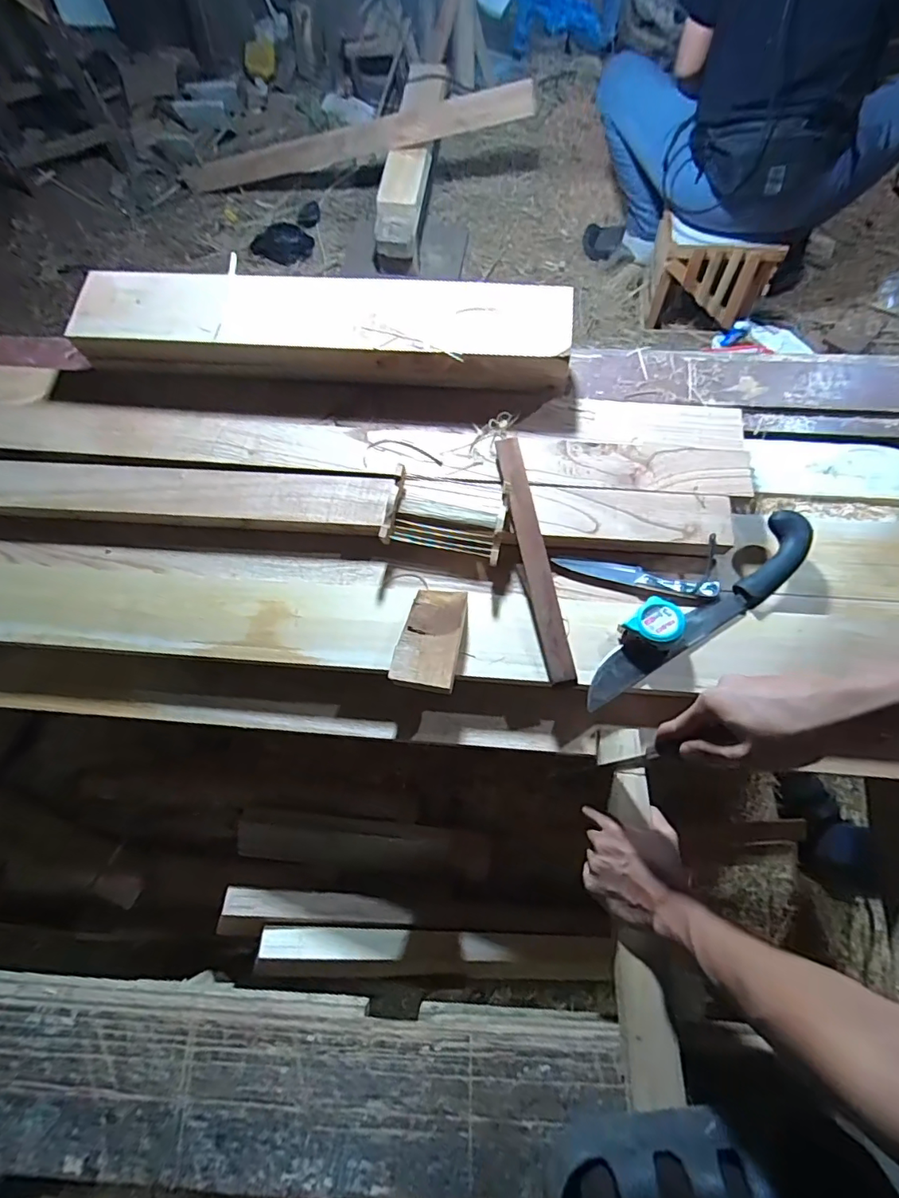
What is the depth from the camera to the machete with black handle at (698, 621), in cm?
61.5
